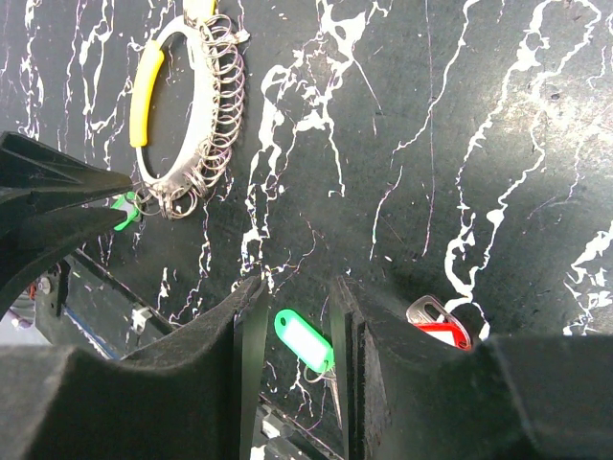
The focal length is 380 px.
**Find a green tag and give the pixel. Answer NOT_FOUND if you can't see it.**
(x=305, y=345)

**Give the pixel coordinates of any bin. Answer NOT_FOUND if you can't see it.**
NOT_FOUND

**The point at (x=168, y=242) is it farther from camera than the point at (x=282, y=85)? Answer yes or no.**
Yes

**At what distance from the camera does the point at (x=434, y=316) appear?**
Approximately 19.5 cm

